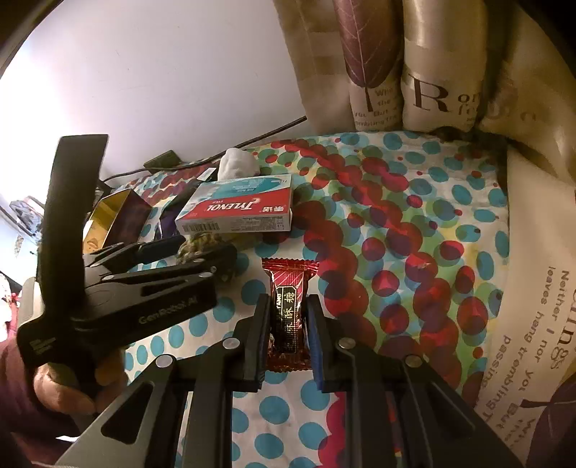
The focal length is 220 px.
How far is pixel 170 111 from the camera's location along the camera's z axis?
0.871 feet

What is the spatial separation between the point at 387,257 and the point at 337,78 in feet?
0.645

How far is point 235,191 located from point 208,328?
13.0cm

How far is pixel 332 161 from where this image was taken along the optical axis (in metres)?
0.232

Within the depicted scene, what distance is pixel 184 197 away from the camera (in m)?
0.256

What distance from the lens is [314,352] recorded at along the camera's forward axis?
3.04 inches

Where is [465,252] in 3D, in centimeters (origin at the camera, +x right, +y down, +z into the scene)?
(14.2, 0.6, 13.6)

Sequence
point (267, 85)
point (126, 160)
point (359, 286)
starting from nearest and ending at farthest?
point (359, 286), point (267, 85), point (126, 160)

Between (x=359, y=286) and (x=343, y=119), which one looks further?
(x=343, y=119)

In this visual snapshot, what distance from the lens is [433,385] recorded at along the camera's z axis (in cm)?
4.9

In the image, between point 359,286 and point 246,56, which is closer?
point 359,286

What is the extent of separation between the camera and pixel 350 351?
0.071 metres

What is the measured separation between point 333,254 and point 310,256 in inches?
0.75

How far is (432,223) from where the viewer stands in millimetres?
164

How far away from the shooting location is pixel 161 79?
21.1 centimetres

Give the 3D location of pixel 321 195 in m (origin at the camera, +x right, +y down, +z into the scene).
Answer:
(0.033, -0.048, 0.210)

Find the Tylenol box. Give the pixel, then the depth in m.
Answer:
[238,209], 0.182 m

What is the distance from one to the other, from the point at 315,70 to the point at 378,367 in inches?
10.27
